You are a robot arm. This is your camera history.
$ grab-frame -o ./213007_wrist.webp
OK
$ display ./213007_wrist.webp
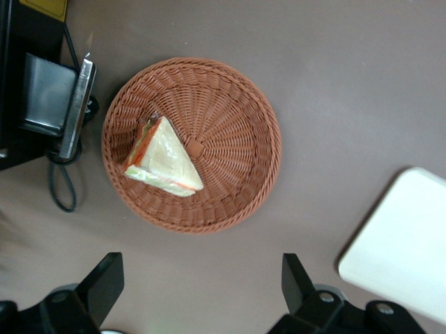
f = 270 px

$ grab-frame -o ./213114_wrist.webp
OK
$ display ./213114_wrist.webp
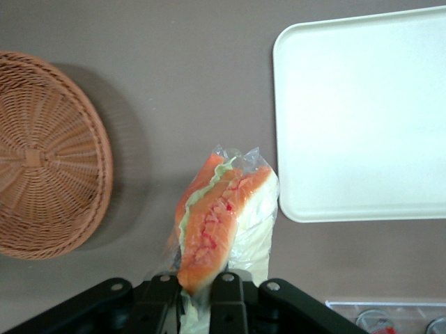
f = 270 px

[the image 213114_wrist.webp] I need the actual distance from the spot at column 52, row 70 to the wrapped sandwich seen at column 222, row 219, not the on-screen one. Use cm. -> approximately 33.6 cm
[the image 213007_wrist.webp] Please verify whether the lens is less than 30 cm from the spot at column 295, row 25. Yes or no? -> no
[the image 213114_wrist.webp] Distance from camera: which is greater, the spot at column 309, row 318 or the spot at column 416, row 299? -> the spot at column 416, row 299
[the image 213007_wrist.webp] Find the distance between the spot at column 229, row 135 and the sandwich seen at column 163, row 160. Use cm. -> approximately 12.9 cm
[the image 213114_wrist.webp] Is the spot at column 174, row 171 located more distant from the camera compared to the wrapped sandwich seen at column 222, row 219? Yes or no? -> yes
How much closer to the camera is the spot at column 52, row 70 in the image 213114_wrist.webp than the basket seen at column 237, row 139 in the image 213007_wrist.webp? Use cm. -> 13.1 cm
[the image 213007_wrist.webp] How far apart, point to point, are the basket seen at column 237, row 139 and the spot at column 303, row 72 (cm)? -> approximately 16.1 cm
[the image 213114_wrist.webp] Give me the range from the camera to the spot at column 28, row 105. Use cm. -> approximately 39.8 cm
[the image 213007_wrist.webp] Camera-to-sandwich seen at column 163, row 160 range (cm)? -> approximately 40.5 cm
